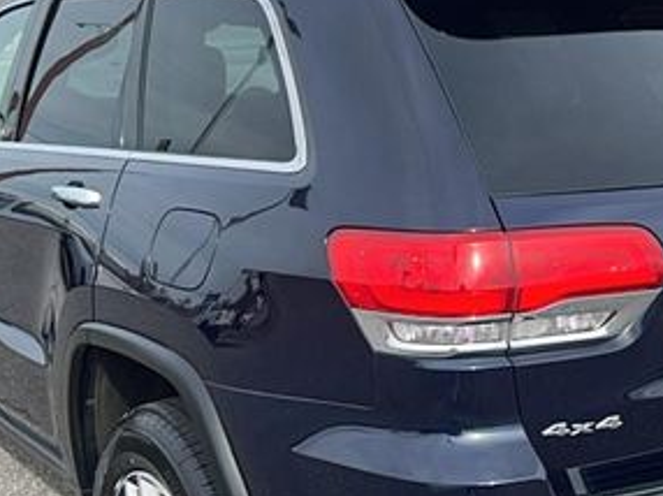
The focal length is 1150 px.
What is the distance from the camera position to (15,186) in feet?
11.0

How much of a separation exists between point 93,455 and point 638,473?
1.55m

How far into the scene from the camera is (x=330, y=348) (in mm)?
2097

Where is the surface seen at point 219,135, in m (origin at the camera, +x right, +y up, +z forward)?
(-0.24, 0.25, 2.55)

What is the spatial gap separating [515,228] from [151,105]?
119 cm

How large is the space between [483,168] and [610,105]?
1.25 feet

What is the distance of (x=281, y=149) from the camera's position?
2324 mm

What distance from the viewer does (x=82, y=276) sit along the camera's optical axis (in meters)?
2.86

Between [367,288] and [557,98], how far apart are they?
0.56 m

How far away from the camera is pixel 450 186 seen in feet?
6.62

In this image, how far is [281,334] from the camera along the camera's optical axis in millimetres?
2174

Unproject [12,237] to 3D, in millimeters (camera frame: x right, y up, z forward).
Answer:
(-896, 30, 3357)

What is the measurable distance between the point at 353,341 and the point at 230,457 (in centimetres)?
42

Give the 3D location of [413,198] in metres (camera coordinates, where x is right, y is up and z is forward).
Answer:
(0.15, 0.09, 2.03)

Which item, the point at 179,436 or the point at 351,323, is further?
the point at 179,436

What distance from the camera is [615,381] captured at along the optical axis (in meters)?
2.03

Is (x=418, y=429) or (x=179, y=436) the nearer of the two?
(x=418, y=429)

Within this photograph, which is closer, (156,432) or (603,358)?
(603,358)

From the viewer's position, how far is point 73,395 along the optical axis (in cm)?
302

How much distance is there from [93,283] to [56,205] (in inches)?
14.1

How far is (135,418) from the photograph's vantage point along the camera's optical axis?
8.61 feet
